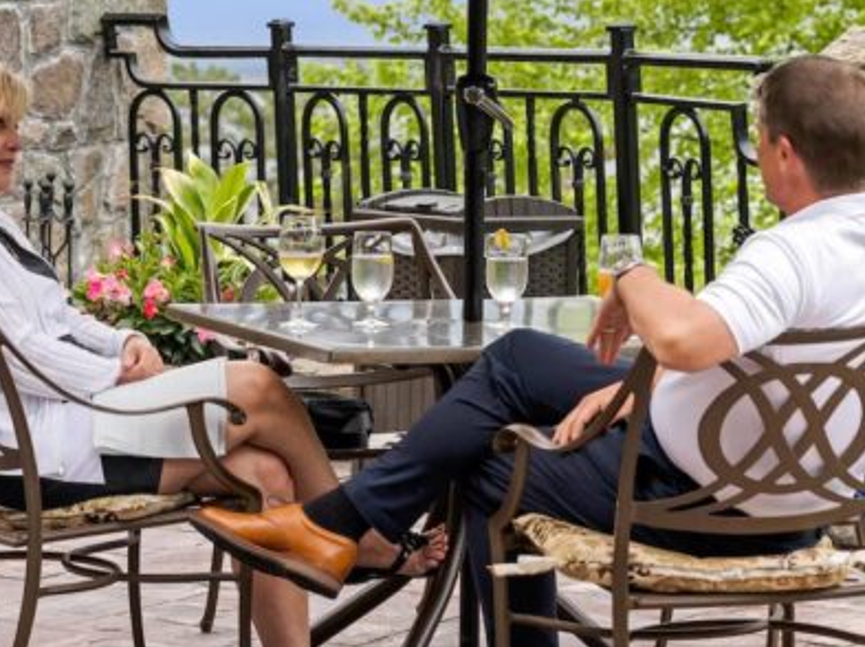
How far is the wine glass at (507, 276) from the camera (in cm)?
545.7
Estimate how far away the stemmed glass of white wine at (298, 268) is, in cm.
565.6
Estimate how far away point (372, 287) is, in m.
5.449
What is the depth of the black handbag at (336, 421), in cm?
561.7
